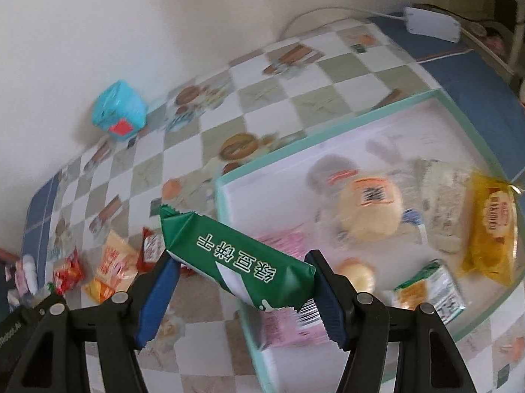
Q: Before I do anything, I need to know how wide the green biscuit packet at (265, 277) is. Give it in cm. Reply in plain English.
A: That'd be about 2.5 cm.
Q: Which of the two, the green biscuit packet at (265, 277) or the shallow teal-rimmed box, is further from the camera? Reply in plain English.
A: The shallow teal-rimmed box, by depth.
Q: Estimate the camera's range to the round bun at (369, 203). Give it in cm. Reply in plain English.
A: Close to 14.9 cm.
